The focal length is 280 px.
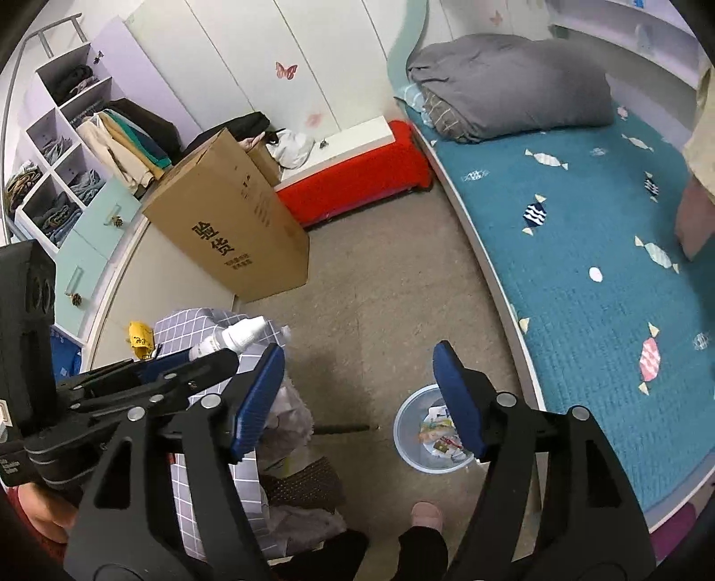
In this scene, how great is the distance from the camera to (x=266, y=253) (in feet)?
4.10

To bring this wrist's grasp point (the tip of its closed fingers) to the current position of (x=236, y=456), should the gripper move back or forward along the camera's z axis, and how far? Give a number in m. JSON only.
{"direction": "back", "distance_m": 0.070}

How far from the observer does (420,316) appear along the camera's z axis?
1.09m

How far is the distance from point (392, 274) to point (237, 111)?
1.28m

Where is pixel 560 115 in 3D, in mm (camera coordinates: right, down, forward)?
(770, -621, 716)

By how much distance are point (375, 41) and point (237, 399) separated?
1.60 meters

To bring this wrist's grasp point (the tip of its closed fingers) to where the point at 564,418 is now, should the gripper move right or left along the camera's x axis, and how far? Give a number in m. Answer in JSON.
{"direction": "right", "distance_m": 0.065}

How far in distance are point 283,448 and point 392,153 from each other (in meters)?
1.28

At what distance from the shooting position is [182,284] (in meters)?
1.13

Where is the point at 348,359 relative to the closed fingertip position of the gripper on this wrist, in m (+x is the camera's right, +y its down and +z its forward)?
(-0.052, 0.305, 0.971)

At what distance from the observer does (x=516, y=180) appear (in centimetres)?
73.4

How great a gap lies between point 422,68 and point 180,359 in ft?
4.65

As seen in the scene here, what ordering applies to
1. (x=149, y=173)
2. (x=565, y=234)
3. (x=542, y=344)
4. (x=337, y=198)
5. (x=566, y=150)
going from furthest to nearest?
(x=337, y=198) → (x=149, y=173) → (x=566, y=150) → (x=565, y=234) → (x=542, y=344)

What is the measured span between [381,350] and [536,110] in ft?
3.69

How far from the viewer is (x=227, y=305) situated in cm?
142.2

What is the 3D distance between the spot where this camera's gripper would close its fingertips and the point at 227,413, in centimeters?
7.3

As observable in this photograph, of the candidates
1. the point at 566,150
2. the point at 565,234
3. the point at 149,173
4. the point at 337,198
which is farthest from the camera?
the point at 337,198

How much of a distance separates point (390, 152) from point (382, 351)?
3.043ft

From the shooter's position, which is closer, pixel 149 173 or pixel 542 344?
pixel 542 344

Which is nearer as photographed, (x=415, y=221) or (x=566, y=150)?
(x=566, y=150)

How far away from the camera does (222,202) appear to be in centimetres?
98.4

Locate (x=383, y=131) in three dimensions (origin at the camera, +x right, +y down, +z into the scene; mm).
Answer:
(115, -739, 1274)

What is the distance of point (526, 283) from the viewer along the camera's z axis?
55.7cm

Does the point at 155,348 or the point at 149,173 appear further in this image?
the point at 149,173

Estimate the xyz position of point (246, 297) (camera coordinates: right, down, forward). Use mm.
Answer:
(-657, 123, 1489)

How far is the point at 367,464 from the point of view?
820 mm

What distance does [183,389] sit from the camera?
0.338 feet
